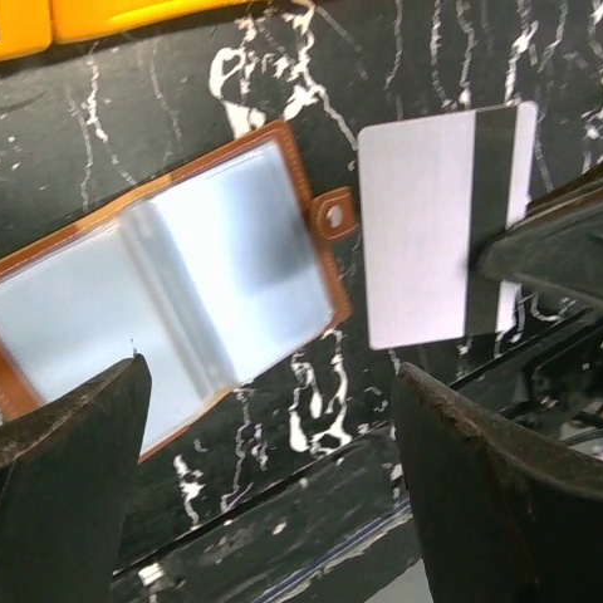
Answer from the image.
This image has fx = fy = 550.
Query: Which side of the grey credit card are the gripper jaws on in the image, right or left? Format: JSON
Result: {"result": "left"}
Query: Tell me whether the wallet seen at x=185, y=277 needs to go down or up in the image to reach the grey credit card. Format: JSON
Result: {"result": "up"}
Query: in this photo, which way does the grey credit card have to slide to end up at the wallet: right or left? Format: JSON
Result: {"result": "left"}
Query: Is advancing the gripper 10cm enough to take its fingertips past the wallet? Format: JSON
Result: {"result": true}
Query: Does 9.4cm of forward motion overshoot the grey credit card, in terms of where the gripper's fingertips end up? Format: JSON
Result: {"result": true}
